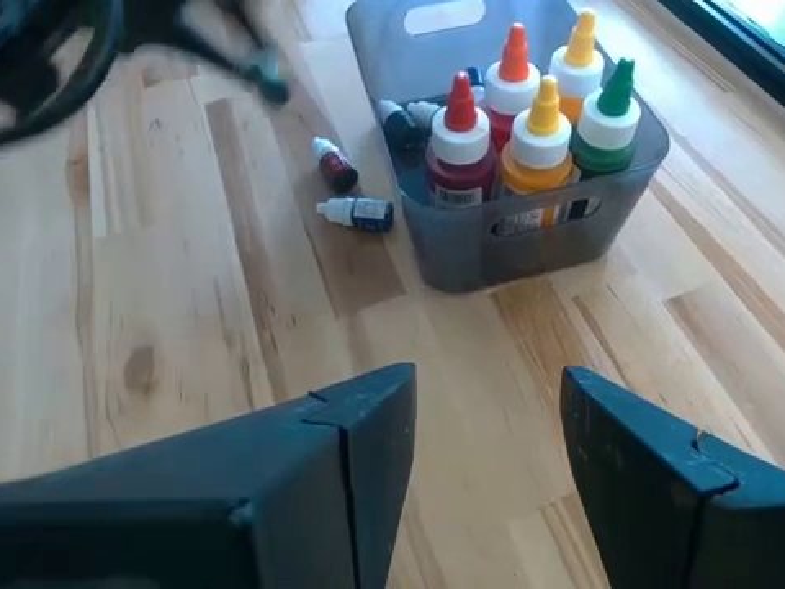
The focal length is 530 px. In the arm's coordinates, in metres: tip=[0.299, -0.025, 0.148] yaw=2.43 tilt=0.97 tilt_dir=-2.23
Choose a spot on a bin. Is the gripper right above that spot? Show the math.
Bin: at (509, 179)
Going straight down, the gripper lands at: (494, 537)
Offset right in the picture ≈ 0.013 m
Offset up in the picture ≈ 0.133 m
Picture right, in the arm's axes = (cos(yaw), sin(yaw)) = (cos(2.43), sin(2.43)) = (-0.757, 0.653)
Picture up, in the arm's axes = (-sin(yaw), cos(yaw)) = (-0.653, -0.757)
Move = offset right · picture right + offset up · picture up = 0.013 · (-0.757, 0.653) + 0.133 · (-0.653, -0.757) = (-0.097, -0.092) m
New position = tip + move = (0.299, -0.025) + (-0.097, -0.092) = (0.202, -0.117) m
Distance to move = √((-0.097)² + (-0.092)²) = 0.134 m
Lined up (within 0.02 m)? 0.134 ≥ 0.02, so no
